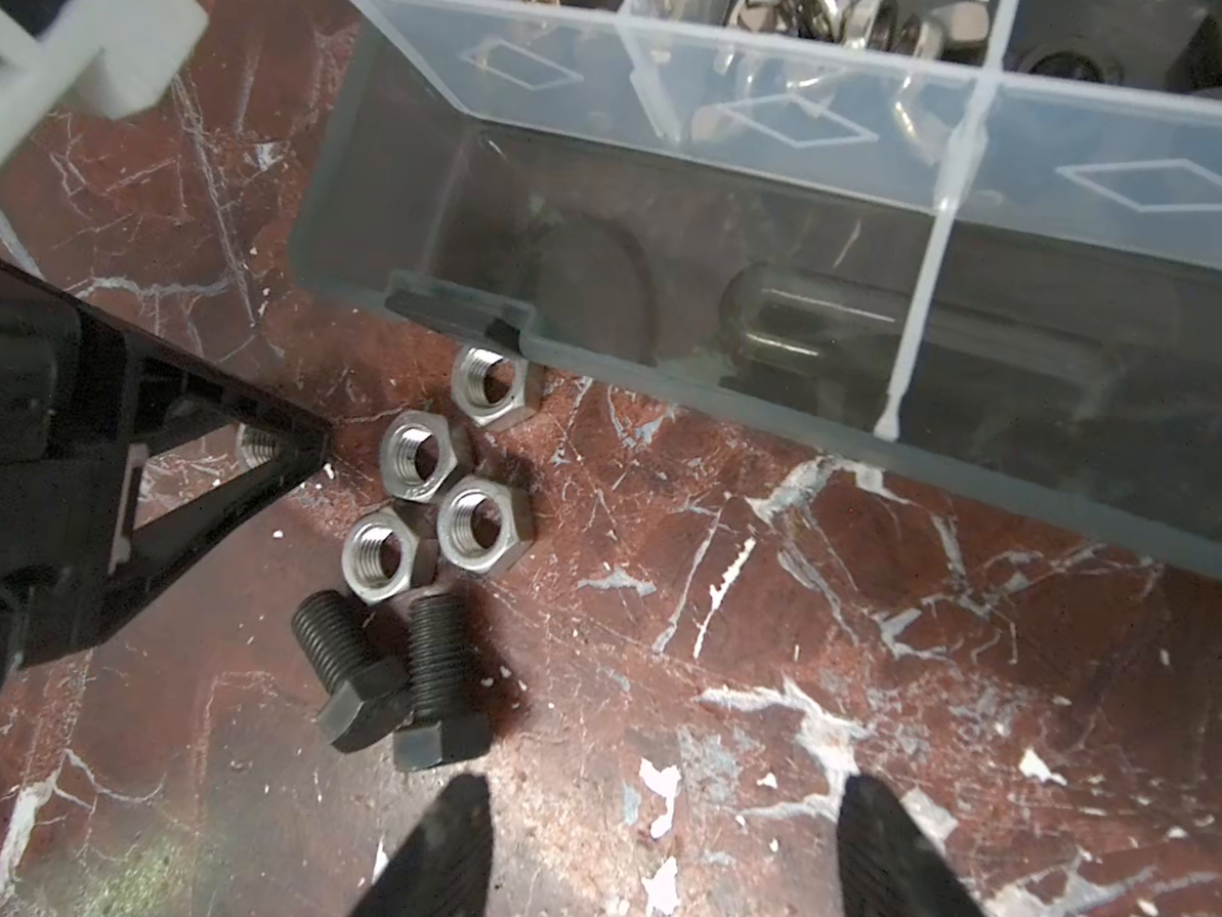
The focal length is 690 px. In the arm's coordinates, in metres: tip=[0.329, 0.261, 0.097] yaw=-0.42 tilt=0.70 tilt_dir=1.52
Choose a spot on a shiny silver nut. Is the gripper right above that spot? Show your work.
Shiny silver nut: pixel (425, 447)
Spot straight below the gripper: (748, 683)
Offset right in the image ≈ -0.096 m
Offset up in the image ≈ 0.061 m
Image right, in the arm's axes = (cos(yaw), sin(yaw)) = (cos(-0.42), sin(-0.42)) = (0.913, -0.408)
Image up, in the arm's axes = (-sin(yaw), cos(yaw)) = (0.408, 0.913)
Move = offset right × image right + offset up × image up = -0.096 × (0.913, -0.408) + 0.061 × (0.408, 0.913) = (-0.063, 0.095) m
New position = tip + move = (0.329, 0.261) + (-0.063, 0.095) = (0.266, 0.356) m
Length of the move = √((-0.063)² + 0.095²) = 0.114 m
Lined up (within 0.02 m)? 0.114 ≥ 0.02, so no
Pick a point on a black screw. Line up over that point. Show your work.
Black screw: pixel (364, 677)
Spot straight below the gripper: (748, 683)
Offset right in the image ≈ -0.099 m
Offset up in the image ≈ 0.001 m
Image right, in the arm's axes = (cos(yaw), sin(yaw)) = (cos(-0.42), sin(-0.42)) = (0.913, -0.408)
Image up, in the arm's axes = (-sin(yaw), cos(yaw)) = (0.408, 0.913)
Move = offset right × image right + offset up × image up = -0.099 × (0.913, -0.408) + 0.001 × (0.408, 0.913) = (-0.090, 0.041) m
New position = tip + move = (0.329, 0.261) + (-0.090, 0.041) = (0.239, 0.302) m
Length of the move = √((-0.090)² + 0.041²) = 0.099 m
Lined up before moving (within 0.02 m)? 0.099 ≥ 0.02, so no
